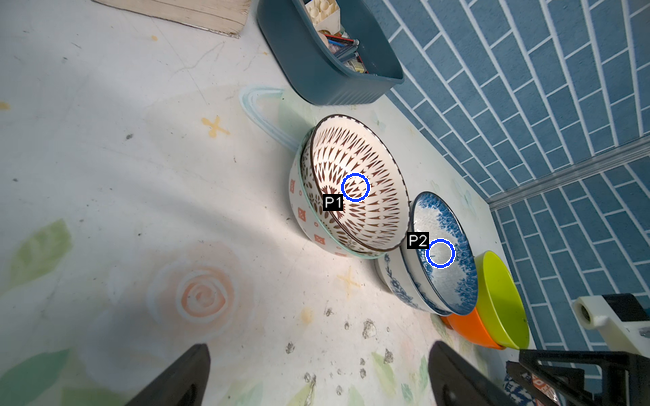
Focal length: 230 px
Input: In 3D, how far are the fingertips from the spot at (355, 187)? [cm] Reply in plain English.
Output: Approximately 17.5cm.
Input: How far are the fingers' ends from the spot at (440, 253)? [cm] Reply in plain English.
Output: About 24.1cm straight-line.
